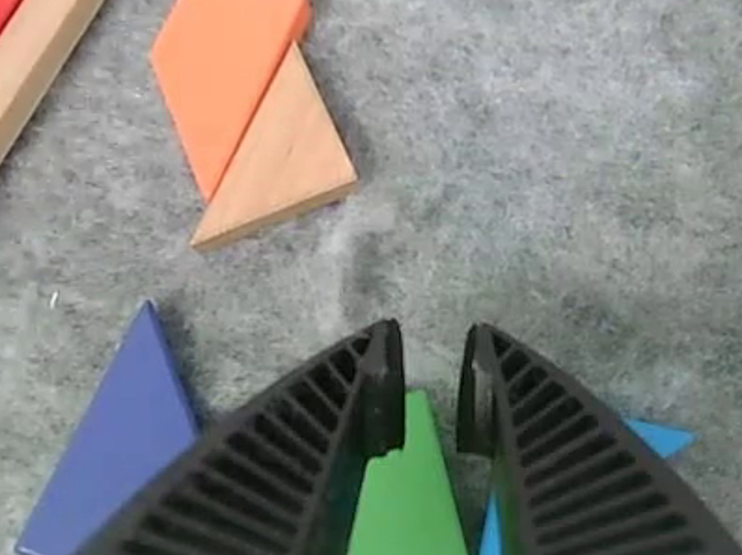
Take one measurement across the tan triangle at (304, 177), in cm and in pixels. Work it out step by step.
Real span ~ 2.4 cm
Endpoints: (240, 143), (341, 197)
Apparent span = sqrt((341 - 240)**2 + (197 - 143)**2) = 115 px
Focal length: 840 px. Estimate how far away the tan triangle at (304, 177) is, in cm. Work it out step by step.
Distance from the camera = focal length * real span / apparent span = 840 * 2.4 / 115 = 17.5 cm
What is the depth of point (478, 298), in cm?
17.7
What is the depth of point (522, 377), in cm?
11.8
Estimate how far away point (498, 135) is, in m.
0.19
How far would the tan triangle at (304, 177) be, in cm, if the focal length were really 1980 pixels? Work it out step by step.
Distance from the camera = focal length * real span / apparent span = 1980 * 2.4 / 115 = 41.3 cm
